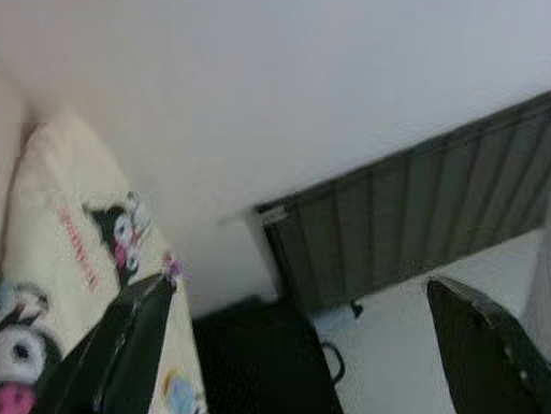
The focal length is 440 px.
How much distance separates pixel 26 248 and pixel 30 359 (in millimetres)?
157

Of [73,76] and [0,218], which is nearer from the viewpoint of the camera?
[0,218]

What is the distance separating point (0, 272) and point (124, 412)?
21.81 inches

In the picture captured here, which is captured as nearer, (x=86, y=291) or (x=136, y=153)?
(x=86, y=291)

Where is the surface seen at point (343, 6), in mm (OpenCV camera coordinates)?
(131, -388, 853)

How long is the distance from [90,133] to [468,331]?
884mm

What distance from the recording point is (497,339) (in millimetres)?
85

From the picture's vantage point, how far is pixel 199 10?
2.579ft

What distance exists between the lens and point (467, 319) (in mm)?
93

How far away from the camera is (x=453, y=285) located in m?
0.107

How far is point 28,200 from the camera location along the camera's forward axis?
0.650m

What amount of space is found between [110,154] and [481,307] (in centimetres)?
90.3

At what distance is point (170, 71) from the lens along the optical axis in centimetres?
83.4

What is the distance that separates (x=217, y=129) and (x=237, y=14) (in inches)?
9.56

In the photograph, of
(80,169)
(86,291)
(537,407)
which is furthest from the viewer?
(80,169)

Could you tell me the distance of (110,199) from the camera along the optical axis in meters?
0.838

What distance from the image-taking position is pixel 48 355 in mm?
542

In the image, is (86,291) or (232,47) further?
(232,47)

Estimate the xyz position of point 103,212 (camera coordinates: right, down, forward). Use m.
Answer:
(-0.316, 0.010, 0.800)

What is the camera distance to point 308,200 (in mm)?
1240

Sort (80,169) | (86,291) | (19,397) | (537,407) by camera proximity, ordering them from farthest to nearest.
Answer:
1. (80,169)
2. (86,291)
3. (19,397)
4. (537,407)

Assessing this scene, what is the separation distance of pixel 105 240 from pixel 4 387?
1.083ft

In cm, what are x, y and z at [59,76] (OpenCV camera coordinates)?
(-39.2, -23.6, 78.6)
